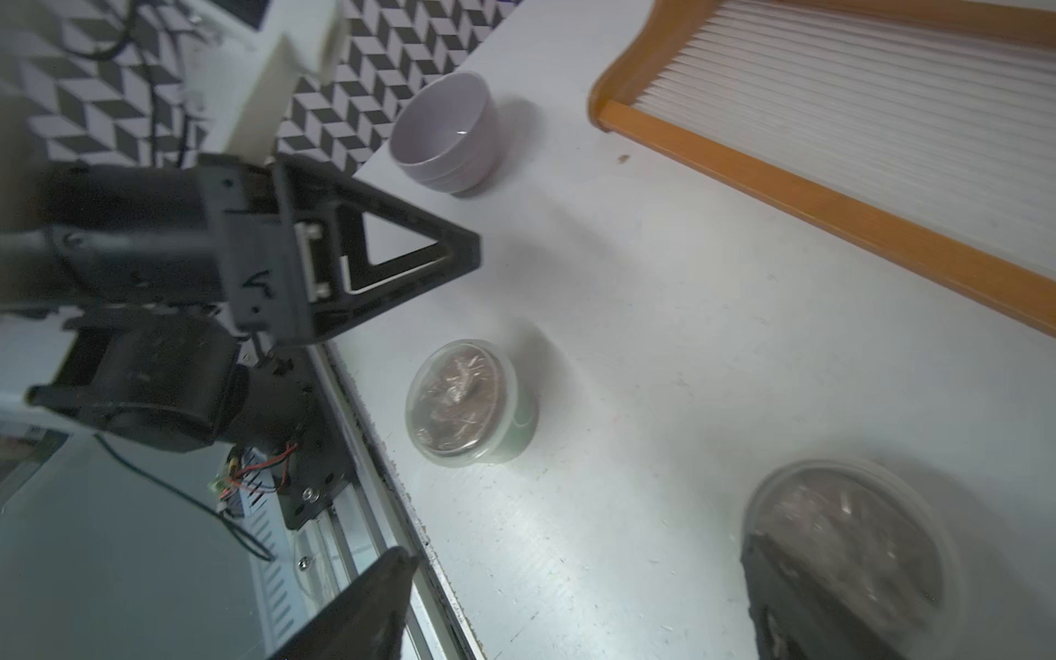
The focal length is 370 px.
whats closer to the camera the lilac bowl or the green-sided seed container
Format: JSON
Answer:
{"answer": "green-sided seed container"}
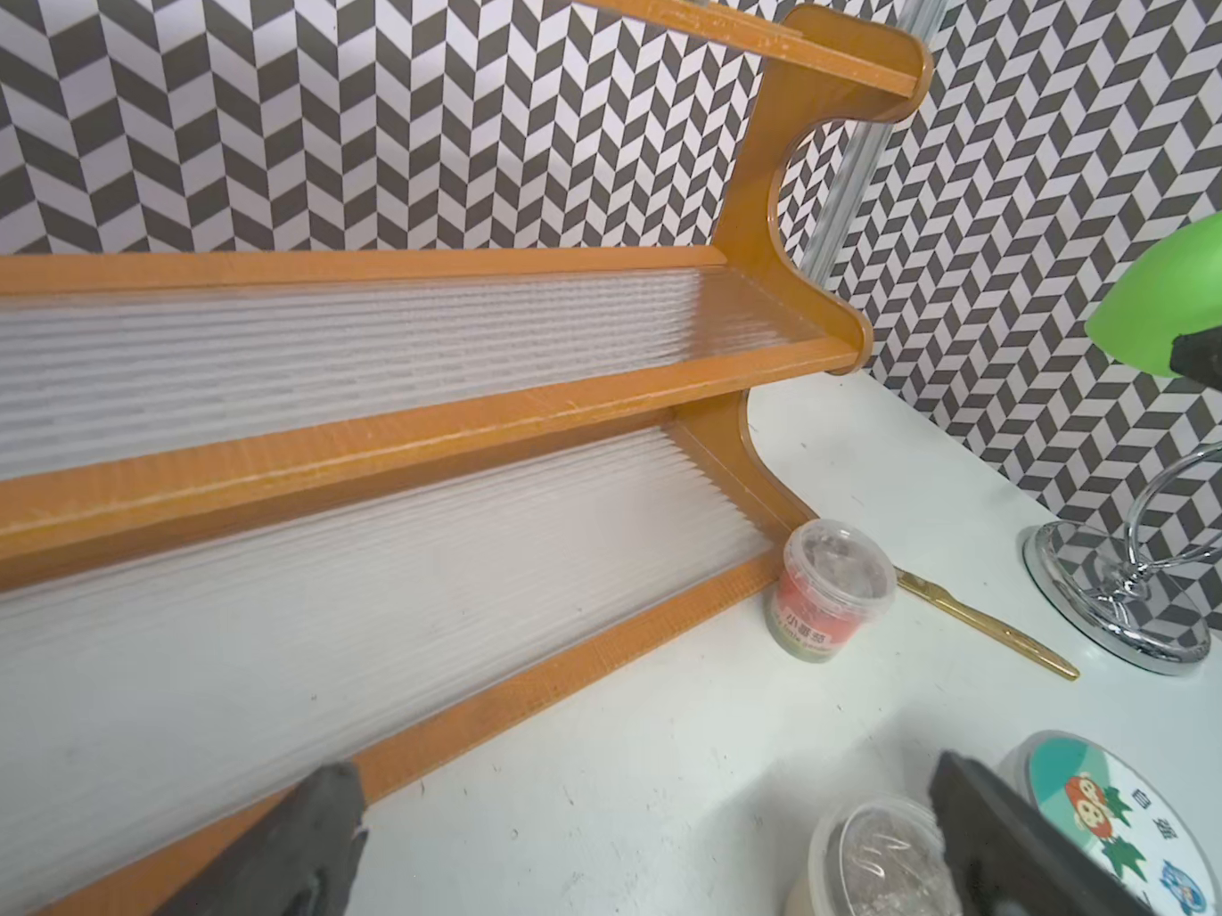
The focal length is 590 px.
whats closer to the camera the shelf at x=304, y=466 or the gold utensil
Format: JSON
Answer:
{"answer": "shelf"}
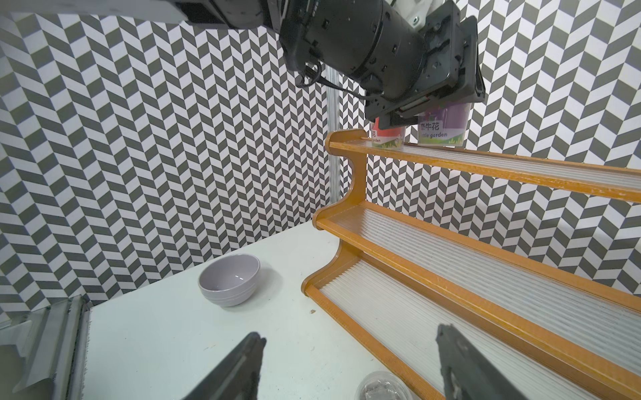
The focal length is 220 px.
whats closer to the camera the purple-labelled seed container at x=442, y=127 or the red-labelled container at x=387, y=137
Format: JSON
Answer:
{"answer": "purple-labelled seed container"}
